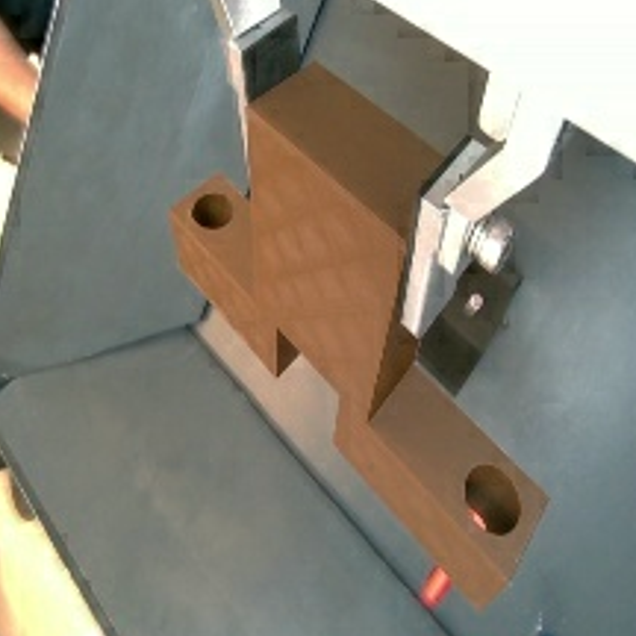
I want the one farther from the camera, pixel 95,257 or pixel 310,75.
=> From the camera's viewpoint, the farther of pixel 95,257 and pixel 310,75 is pixel 95,257.
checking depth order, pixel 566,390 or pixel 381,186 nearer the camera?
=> When pixel 566,390 and pixel 381,186 are compared by distance to the camera, the closer is pixel 381,186.
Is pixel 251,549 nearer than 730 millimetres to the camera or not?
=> yes
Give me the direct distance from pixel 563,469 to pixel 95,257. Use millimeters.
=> Going straight from pixel 563,469 to pixel 95,257 covers 402 millimetres.
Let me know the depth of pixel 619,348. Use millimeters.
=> From the lens, pixel 619,348 is about 350 millimetres away.
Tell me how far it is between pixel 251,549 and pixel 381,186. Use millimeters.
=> The actual distance between pixel 251,549 and pixel 381,186 is close to 307 millimetres.
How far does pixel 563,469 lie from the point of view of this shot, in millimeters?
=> The picture puts pixel 563,469 at a depth of 368 millimetres.
